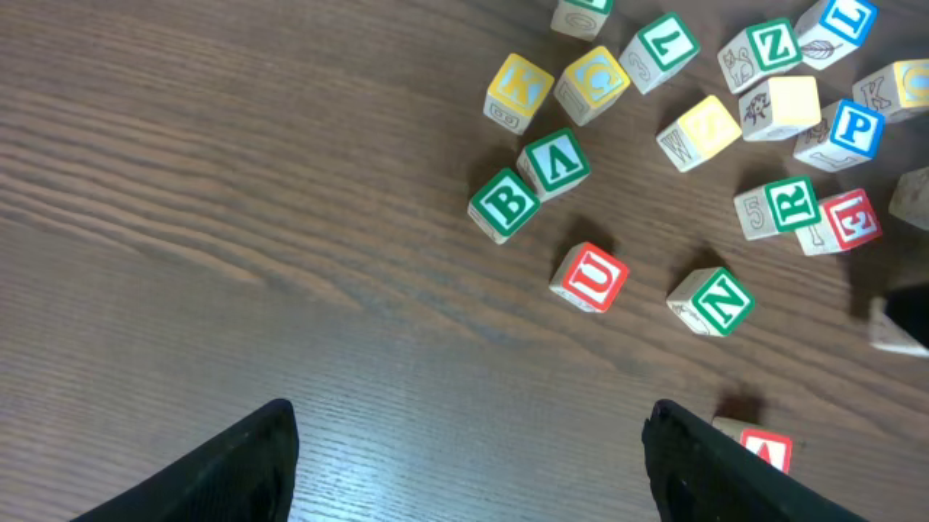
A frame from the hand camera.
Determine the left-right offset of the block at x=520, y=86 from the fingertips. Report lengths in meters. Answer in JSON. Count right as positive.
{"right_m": 0.030}
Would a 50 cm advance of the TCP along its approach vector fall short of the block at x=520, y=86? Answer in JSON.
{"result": false}
